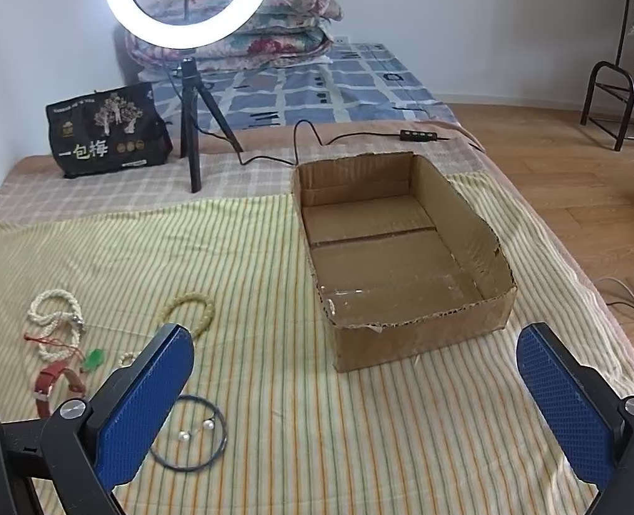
viewer distance to the point at x=517, y=104: 1762 mm
the cardboard box at x=407, y=262 camera depth: 409 mm
est. distance the cardboard box at x=407, y=262 to the point at x=227, y=221: 234 mm
sensor-to-point at x=270, y=402 distance: 299 mm
nearer to lens (the point at x=227, y=221 / the point at x=546, y=88): the point at x=227, y=221
